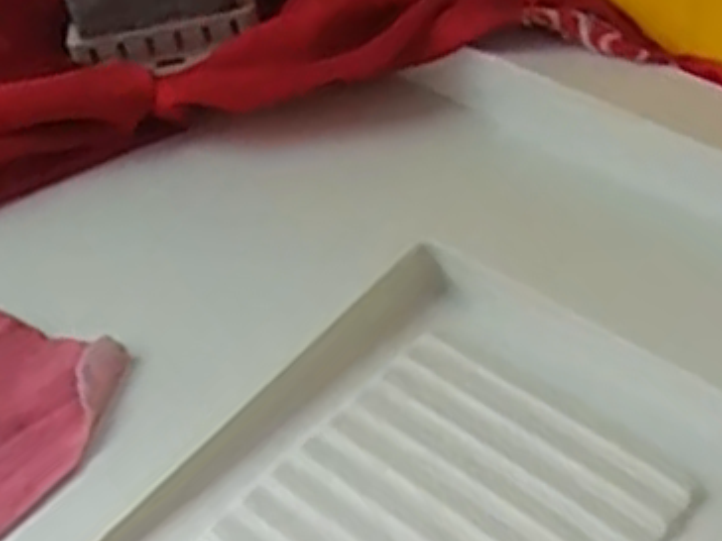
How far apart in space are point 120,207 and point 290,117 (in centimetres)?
12.5

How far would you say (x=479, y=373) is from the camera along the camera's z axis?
2.248 feet

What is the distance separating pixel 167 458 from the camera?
0.641 meters

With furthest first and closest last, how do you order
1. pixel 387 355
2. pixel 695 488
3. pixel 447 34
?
1. pixel 447 34
2. pixel 387 355
3. pixel 695 488

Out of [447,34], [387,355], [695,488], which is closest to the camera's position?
[695,488]

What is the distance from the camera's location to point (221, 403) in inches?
25.92

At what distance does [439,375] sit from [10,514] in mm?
242

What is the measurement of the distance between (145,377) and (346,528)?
0.487 feet

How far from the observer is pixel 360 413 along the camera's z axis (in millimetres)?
665

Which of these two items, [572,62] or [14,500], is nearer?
[14,500]

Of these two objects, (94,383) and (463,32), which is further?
(463,32)

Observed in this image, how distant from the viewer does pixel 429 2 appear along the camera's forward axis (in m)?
0.757

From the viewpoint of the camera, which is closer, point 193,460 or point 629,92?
point 193,460

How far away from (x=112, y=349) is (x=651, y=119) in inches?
14.20

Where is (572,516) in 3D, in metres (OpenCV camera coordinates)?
(0.106, 0.123, 0.611)

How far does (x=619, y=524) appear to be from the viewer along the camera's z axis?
604 mm

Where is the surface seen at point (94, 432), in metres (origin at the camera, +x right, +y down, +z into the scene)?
(-0.143, 0.087, 0.648)

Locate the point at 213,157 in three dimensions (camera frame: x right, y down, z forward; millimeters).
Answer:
(-96, -73, 777)

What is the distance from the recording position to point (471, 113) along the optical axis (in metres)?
0.767

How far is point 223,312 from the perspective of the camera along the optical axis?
708mm

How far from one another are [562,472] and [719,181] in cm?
26.1

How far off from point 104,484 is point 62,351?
86 mm

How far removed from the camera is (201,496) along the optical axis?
638 millimetres
